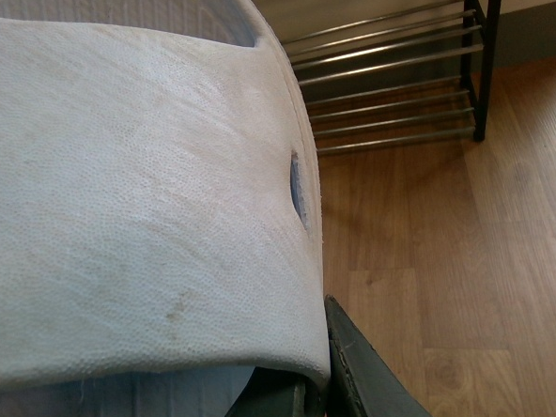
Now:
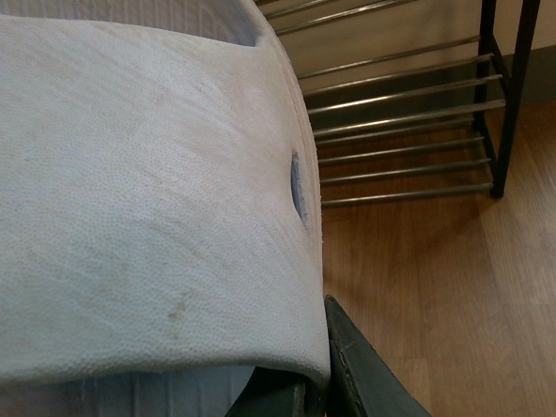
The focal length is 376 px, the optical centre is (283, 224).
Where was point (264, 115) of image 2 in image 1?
[260, 112]
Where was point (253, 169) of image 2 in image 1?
[248, 166]
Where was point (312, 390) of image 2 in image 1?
on the gripper
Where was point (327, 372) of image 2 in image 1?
on the gripper
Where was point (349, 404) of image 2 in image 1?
on the gripper
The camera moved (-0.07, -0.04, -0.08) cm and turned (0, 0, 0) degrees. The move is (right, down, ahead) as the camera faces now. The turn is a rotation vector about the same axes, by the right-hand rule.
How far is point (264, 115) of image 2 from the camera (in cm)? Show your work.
Same point in image 1: (260, 112)
Lens distortion: small
Corrected for the turn = (260, 112) rotated by (0, 0, 0) degrees = (260, 112)
Disparity in x = 260 − 264 = -4 px, too small to triangulate
Estimated depth ≈ 8.6 cm
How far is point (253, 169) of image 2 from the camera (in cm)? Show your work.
Same point in image 1: (248, 166)
Lens distortion: small
Corrected for the turn = (248, 166) rotated by (0, 0, 0) degrees = (248, 166)
Disparity in x = 248 − 253 = -5 px, too small to triangulate
Estimated depth ≈ 7.3 cm
